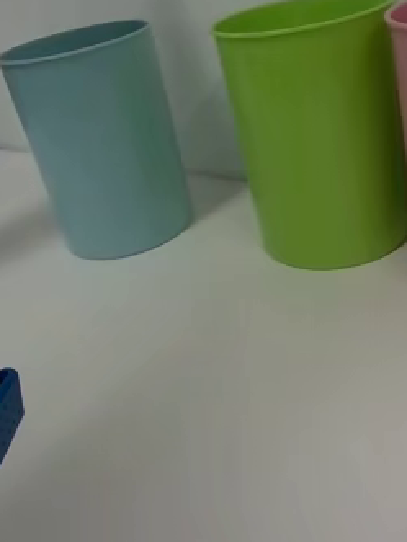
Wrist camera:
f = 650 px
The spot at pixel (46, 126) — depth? 60.3 centimeters
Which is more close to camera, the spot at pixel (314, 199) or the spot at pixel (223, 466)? the spot at pixel (223, 466)
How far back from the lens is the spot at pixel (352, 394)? 44.2 centimeters
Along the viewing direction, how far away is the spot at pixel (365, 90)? 47.1 centimeters
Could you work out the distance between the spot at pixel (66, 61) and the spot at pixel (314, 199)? 24.8 centimeters
